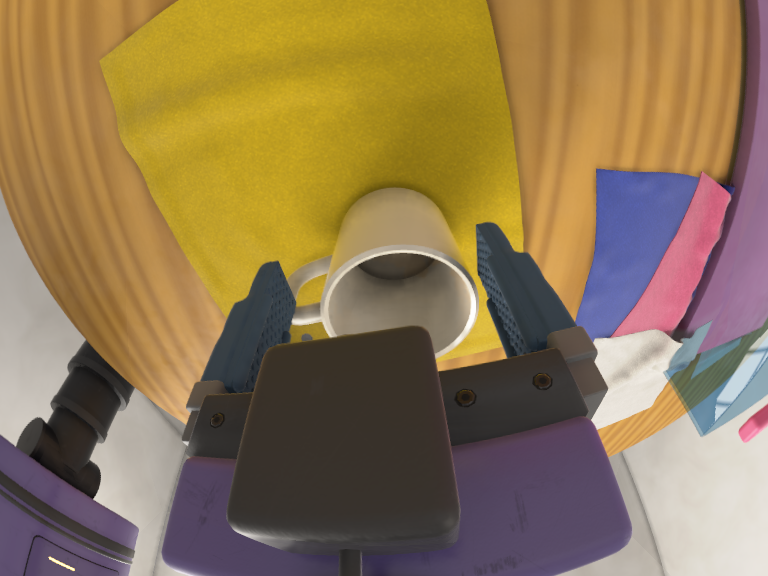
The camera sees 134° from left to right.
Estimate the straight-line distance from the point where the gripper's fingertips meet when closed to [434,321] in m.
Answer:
0.061

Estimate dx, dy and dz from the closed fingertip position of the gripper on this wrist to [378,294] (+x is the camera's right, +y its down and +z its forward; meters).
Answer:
(-0.002, 0.015, 0.073)

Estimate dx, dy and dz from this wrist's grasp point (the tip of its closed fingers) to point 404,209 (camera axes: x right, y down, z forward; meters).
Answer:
(0.013, -0.031, 0.016)

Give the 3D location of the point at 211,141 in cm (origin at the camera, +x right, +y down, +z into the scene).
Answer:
(-11.5, -9.8, 18.4)

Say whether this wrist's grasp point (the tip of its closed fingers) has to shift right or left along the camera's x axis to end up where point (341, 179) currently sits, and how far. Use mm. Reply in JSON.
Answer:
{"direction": "left", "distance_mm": 26}

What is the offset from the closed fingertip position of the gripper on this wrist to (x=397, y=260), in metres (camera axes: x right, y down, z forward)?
(0.012, -0.009, 0.079)

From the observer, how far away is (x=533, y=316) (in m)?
0.094

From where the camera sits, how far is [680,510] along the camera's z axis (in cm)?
95.5

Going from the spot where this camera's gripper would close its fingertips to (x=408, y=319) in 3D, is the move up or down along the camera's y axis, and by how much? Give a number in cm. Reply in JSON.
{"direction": "down", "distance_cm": 3.1}

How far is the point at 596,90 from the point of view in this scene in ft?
0.550

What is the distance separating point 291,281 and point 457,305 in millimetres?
104

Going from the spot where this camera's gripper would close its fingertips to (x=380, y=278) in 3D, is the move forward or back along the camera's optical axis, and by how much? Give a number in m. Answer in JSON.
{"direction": "forward", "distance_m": 0.088}

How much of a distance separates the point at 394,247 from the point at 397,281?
4.20 inches

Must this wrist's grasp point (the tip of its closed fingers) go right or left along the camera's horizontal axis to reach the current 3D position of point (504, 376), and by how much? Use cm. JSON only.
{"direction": "right", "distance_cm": 2.9}

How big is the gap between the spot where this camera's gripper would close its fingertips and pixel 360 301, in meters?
0.061

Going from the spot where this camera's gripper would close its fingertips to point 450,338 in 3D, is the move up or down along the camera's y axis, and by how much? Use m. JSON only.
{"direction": "down", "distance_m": 0.039}

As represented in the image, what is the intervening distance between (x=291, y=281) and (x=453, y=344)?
0.354ft

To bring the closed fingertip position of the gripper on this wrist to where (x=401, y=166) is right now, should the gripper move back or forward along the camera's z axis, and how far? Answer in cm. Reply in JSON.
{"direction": "forward", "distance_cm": 4.4}

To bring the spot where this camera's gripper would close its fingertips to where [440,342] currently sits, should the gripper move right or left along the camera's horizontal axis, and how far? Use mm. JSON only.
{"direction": "right", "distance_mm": 34}

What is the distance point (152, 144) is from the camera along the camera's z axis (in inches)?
6.91
